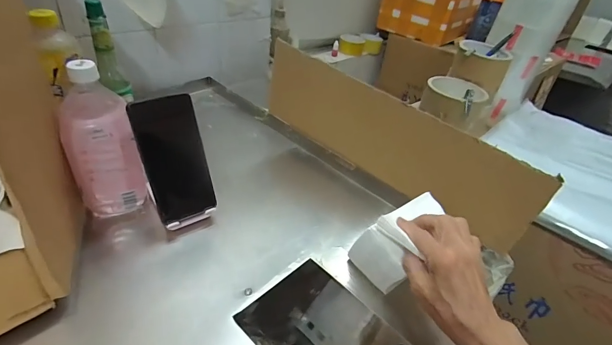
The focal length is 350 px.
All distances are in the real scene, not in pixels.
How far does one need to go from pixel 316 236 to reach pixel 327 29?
891mm

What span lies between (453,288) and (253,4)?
0.738 metres

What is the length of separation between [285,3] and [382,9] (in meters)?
0.370

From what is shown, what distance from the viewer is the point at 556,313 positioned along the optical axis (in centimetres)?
53.5

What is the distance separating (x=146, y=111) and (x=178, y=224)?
15.3 centimetres

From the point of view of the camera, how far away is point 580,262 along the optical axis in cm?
48.9

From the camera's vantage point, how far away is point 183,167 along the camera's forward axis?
453 mm

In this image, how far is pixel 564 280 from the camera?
20.22 inches

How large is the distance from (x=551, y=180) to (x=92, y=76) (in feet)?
1.747

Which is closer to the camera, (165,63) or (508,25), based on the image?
(508,25)

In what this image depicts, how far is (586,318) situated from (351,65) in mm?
915

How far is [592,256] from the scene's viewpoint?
0.472 metres

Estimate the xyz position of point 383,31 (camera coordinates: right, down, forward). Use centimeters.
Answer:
(27.4, -49.8, 122.7)

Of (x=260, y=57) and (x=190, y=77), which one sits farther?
(x=260, y=57)

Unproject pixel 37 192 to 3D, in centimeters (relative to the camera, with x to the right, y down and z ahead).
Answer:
(-25.3, 1.8, 32.6)

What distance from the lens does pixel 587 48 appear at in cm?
161.8

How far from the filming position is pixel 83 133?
1.333ft

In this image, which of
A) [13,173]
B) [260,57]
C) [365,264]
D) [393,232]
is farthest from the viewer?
[260,57]

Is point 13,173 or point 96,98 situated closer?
point 13,173

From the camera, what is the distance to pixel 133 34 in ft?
2.180

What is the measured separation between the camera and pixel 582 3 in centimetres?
150.0

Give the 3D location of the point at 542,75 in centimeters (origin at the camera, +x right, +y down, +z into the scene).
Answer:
(71.5, -29.3, 104.9)

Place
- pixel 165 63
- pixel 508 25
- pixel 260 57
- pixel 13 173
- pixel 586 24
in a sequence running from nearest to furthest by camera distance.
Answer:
pixel 13 173 < pixel 508 25 < pixel 165 63 < pixel 260 57 < pixel 586 24
